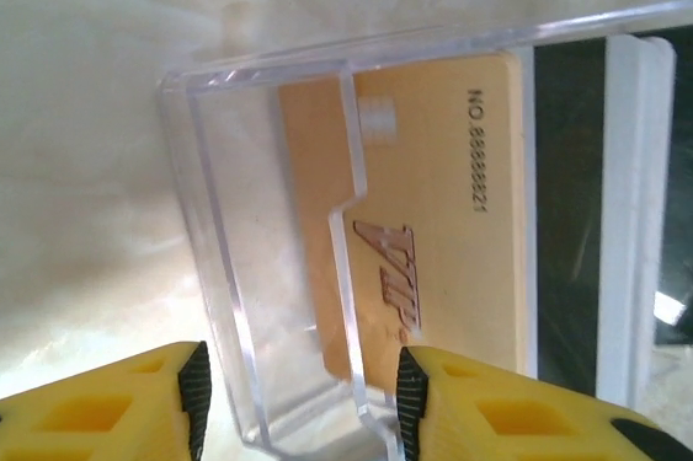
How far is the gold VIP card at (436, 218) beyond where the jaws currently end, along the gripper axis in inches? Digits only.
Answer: 0.9
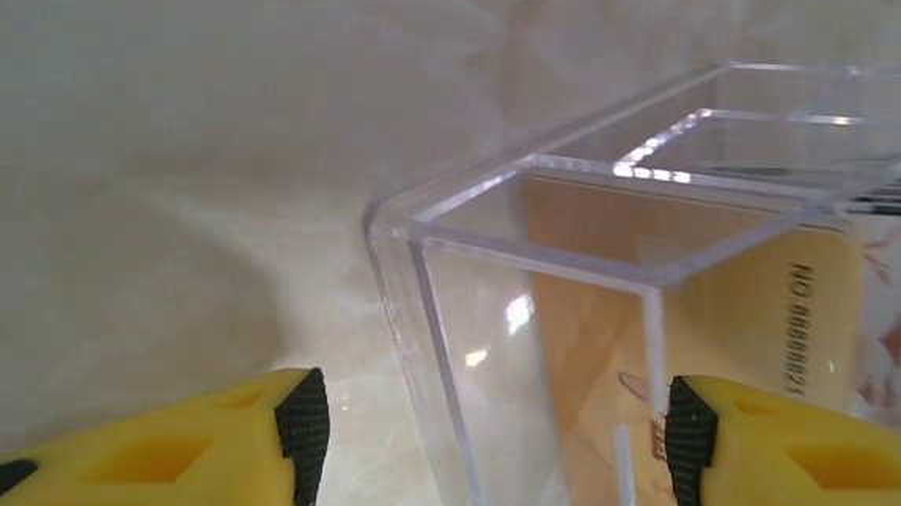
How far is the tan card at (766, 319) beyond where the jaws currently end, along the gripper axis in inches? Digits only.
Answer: 0.3
